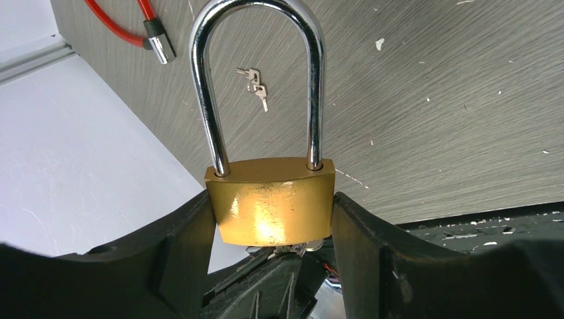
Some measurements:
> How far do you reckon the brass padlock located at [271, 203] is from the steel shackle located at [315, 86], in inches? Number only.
2.2
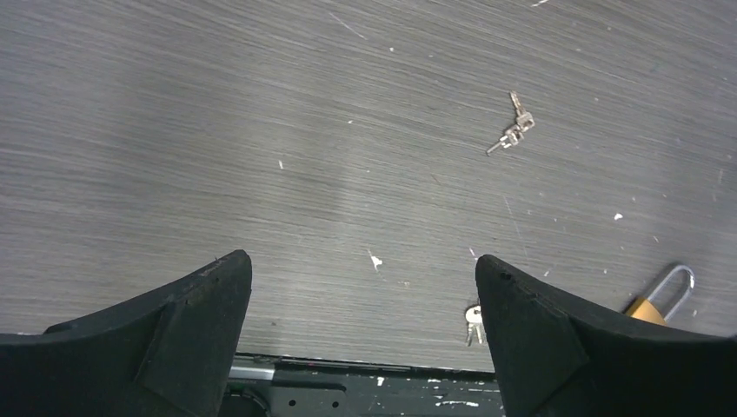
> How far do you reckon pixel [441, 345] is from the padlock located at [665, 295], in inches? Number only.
11.5
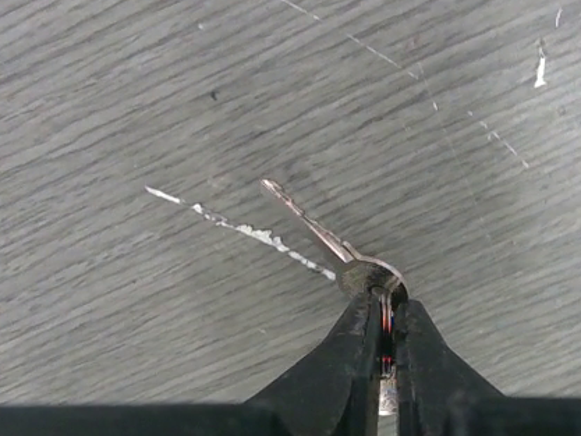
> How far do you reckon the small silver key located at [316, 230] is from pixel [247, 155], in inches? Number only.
1.0
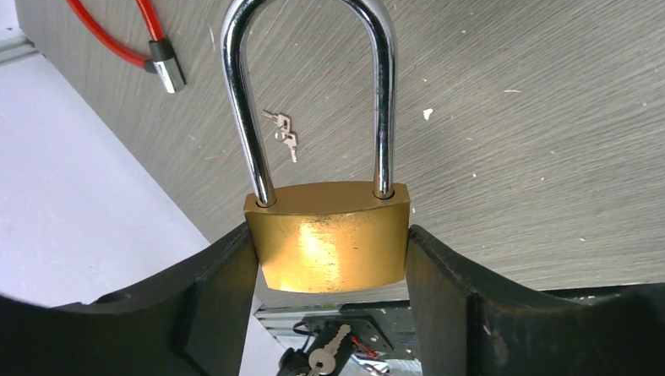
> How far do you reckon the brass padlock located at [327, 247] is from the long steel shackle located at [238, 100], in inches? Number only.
2.4
